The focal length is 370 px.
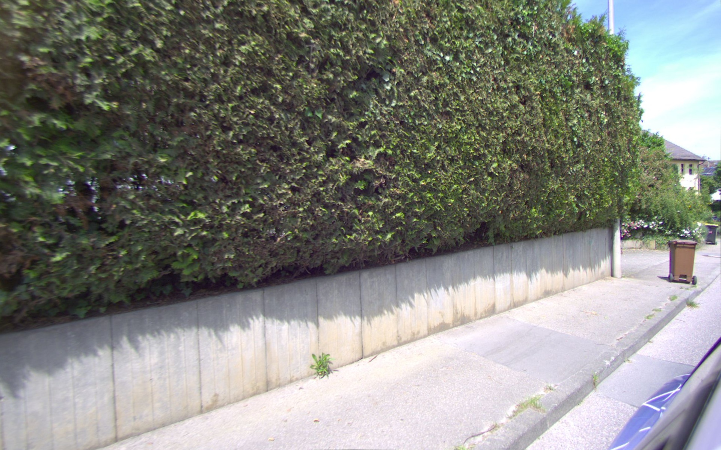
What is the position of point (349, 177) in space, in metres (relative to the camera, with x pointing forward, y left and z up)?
(3.16, 0.06, 0.35)

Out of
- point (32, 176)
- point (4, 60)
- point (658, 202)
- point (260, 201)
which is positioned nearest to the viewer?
point (4, 60)

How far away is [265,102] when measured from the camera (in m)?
2.47

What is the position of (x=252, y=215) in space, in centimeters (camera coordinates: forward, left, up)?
(258, 72, 3)

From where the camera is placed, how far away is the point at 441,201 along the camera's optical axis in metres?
3.93

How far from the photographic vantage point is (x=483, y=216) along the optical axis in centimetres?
456

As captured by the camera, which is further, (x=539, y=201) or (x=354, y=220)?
(x=539, y=201)

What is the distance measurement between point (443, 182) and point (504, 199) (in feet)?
4.27

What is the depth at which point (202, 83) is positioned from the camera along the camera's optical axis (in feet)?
7.20

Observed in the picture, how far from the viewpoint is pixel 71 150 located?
74.7 inches

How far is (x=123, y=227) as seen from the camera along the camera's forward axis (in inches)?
85.0

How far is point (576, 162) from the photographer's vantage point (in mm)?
5951

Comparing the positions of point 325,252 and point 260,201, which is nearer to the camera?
point 260,201

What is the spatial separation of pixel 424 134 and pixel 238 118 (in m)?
1.87

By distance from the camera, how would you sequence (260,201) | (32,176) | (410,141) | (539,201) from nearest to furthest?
1. (32,176)
2. (260,201)
3. (410,141)
4. (539,201)

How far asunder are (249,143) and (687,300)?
7.70m

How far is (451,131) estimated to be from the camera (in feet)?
12.6

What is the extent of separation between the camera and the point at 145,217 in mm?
2178

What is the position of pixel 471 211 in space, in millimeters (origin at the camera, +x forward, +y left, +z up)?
(4409, -1370, 104)

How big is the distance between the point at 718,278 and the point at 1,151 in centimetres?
1307

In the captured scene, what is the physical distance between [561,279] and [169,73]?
6.73m

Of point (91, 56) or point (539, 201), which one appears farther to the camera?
point (539, 201)

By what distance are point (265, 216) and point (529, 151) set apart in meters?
3.81
